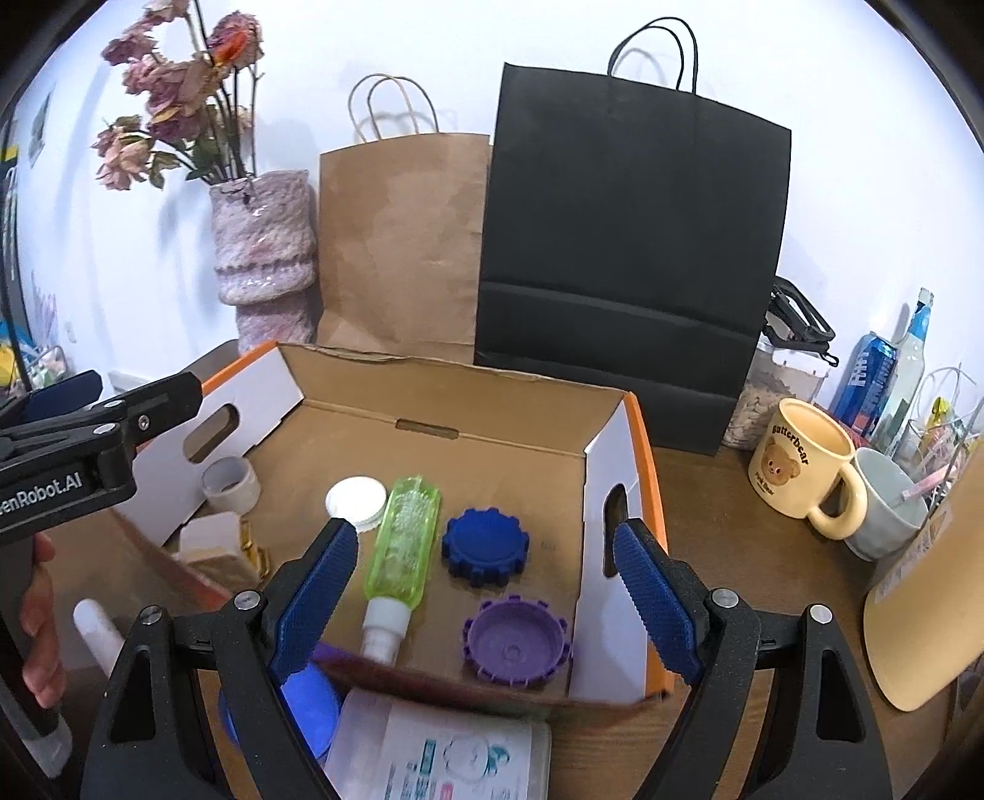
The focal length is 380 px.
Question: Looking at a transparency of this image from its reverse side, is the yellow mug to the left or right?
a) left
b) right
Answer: a

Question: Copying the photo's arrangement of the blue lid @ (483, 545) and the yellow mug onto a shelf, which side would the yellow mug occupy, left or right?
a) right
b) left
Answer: a

